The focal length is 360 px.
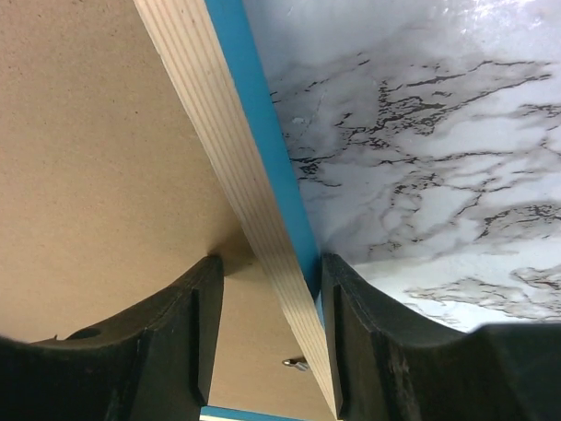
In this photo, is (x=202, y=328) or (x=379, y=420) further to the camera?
(x=202, y=328)

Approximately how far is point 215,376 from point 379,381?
0.703 ft

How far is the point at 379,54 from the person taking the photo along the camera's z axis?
9.0cm

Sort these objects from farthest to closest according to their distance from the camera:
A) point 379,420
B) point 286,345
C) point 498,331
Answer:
point 286,345, point 379,420, point 498,331

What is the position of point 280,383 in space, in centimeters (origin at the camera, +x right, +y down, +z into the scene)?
(0.0, 11.3, 23.5)

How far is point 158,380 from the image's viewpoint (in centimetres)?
7.3

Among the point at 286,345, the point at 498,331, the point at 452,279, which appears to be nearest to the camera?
the point at 498,331

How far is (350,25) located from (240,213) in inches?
2.46

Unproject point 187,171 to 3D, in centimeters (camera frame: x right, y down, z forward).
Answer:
(-3.1, -1.3, 12.3)

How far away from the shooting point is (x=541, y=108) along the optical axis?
0.297 feet

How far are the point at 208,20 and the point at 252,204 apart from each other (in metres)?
0.053

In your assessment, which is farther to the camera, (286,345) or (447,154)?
(286,345)

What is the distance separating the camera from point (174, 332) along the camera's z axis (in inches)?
3.27

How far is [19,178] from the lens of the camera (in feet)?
0.472

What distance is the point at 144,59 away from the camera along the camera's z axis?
99 mm

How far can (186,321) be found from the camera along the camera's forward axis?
9.3 centimetres

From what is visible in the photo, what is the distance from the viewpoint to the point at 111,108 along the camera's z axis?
0.112m

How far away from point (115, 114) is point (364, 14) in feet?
0.257

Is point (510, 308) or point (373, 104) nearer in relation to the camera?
point (373, 104)

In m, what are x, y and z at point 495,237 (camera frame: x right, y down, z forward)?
(0.075, 0.009, 0.124)

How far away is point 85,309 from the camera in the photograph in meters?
0.216

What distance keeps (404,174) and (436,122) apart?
0.064ft
